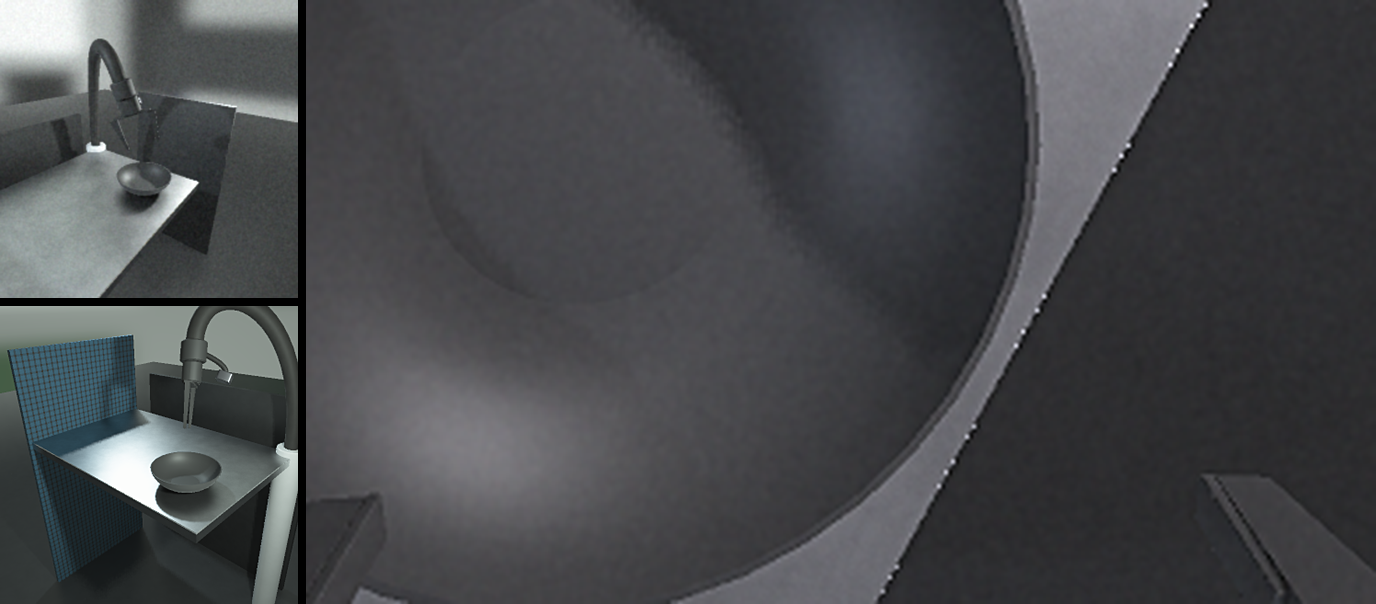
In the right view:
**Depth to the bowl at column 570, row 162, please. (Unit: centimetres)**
About 27.9 cm

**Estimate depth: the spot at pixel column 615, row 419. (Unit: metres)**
About 0.300 m

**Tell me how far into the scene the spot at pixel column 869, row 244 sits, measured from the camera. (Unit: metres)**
About 0.304 m

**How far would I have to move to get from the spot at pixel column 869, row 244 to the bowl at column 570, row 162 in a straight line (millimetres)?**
About 81 mm

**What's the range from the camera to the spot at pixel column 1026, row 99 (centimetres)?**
About 26.7 cm

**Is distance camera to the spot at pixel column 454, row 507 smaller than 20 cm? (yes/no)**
No

